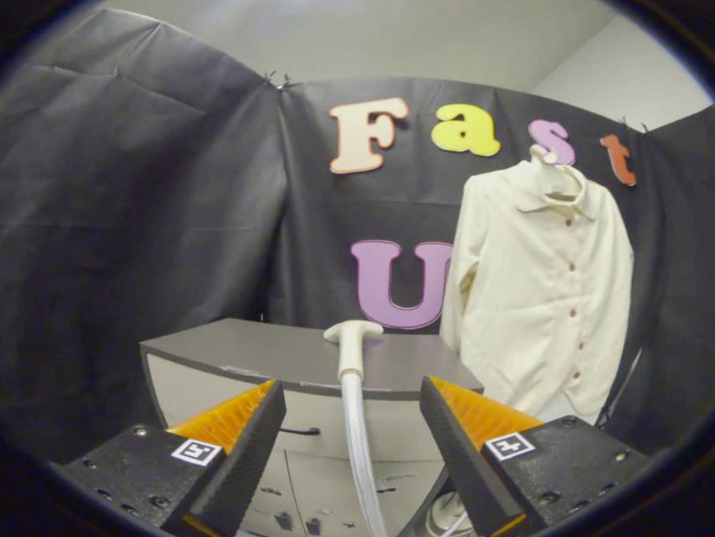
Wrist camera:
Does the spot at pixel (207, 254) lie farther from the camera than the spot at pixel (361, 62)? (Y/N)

N

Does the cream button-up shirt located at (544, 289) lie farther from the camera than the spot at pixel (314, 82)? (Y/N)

N

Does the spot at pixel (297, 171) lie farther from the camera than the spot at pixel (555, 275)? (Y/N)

Y

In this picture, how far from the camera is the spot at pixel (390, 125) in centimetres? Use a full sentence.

The camera's distance to the spot at pixel (390, 125) comes out to 82.4 centimeters.

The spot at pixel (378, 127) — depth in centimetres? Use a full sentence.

Seen from the camera, the spot at pixel (378, 127) lies at a depth of 82.8 centimeters.

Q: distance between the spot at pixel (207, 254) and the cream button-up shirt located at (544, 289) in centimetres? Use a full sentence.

From the spot at pixel (207, 254) to the cream button-up shirt located at (544, 289) it is 77.7 centimeters.

